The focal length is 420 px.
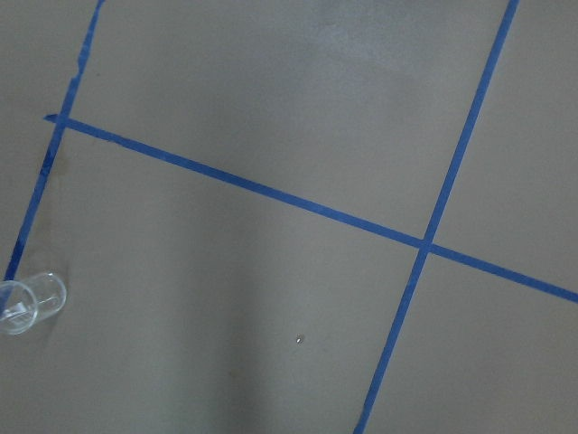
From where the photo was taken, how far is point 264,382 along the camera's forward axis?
440 mm

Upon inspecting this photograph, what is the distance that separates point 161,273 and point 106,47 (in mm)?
239

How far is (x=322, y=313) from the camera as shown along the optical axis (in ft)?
1.44

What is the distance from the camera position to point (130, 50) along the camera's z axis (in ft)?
1.41

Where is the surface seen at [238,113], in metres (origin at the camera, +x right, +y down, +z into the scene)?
(-0.053, -0.105, 0.431)

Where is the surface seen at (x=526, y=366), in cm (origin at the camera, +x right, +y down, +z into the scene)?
(25.0, 16.0, 44.2)

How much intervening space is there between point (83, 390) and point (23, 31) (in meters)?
0.38

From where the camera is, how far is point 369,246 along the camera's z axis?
43.6cm

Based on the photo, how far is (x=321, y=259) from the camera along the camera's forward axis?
0.44m

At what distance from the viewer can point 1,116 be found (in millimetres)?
430

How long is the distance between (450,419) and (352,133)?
320 mm

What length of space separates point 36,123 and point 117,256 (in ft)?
0.53

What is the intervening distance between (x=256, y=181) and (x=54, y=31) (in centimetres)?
25.8

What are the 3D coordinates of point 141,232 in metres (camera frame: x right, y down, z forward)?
(-0.155, 0.018, 0.434)

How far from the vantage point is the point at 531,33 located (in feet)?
1.41

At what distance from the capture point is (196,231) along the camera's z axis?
0.43 meters

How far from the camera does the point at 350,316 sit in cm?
43.9

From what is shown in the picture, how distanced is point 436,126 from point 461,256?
13.8 centimetres
